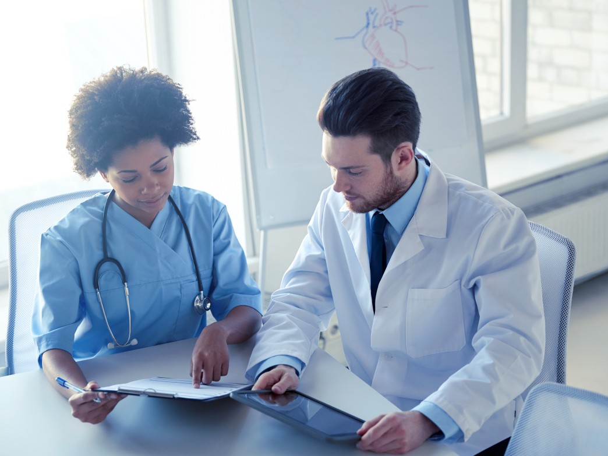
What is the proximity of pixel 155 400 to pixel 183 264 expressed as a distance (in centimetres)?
35

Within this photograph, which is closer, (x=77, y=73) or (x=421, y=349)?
(x=421, y=349)

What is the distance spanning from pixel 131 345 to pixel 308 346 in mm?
407

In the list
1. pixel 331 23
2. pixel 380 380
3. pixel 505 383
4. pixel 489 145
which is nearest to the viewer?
pixel 505 383

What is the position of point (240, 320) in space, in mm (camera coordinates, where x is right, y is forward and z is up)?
(-133, 1487, -193)

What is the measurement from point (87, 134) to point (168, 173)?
0.58ft

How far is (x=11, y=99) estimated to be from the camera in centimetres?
216

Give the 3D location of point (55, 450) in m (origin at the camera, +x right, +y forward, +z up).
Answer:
(-0.40, 1.13, -0.36)

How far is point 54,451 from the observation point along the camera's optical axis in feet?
3.69

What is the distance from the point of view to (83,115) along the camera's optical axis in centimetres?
142

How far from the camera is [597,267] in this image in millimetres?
3282

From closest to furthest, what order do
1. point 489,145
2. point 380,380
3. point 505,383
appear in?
point 505,383
point 380,380
point 489,145

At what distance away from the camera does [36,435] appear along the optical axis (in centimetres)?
117

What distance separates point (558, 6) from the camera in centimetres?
338

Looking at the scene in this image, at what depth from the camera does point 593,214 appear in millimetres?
3163

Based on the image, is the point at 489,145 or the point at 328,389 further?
the point at 489,145

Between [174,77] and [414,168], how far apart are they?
1.24 meters

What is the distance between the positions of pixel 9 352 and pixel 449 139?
1.42 meters

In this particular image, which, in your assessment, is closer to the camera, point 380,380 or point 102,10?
point 380,380

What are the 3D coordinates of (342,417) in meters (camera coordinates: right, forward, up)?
(0.06, 1.15, -0.31)

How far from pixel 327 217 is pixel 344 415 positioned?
558 millimetres

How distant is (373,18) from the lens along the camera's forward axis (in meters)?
2.11

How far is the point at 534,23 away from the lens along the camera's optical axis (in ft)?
10.9
